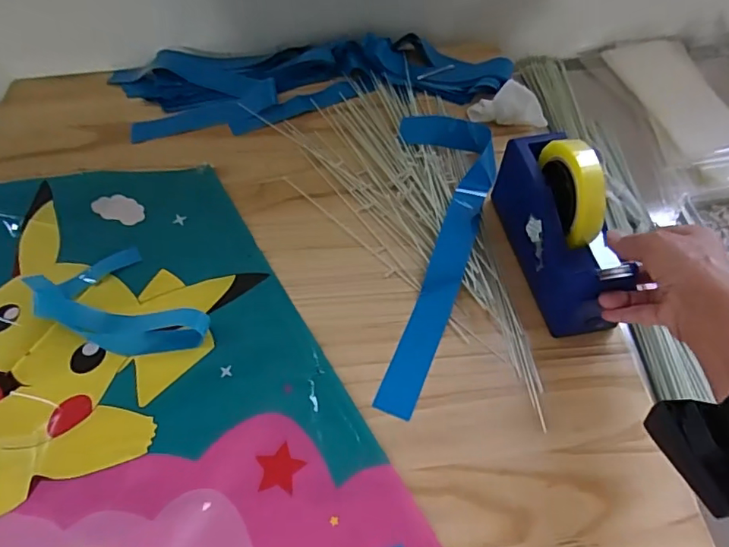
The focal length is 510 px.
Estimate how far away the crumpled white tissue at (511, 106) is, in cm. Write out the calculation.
Edge pixels: (466, 113), (546, 119)
Physical span ≈ 10.8 cm
Apparent span = √((546 - 466)² + (119 - 113)²) = 80 px
Distance = focal length × physical span / apparent span = 510 × 10.8 / 80 = 68.8 cm
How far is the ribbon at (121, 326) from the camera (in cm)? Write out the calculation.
Edge pixels: (33, 313), (207, 314)
Physical span ≈ 18.6 cm
Apparent span = √((207 - 33)² + (314 - 313)²) = 174 px
Distance = focal length × physical span / apparent span = 510 × 18.6 / 174 = 54.5 cm
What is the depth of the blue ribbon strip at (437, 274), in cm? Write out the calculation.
Edge pixels: (437, 115), (408, 420)
Physical span ≈ 34.5 cm
Apparent span = √((437 - 408)² + (420 - 115)²) = 306 px
Distance = focal length × physical span / apparent span = 510 × 34.5 / 306 = 57.5 cm
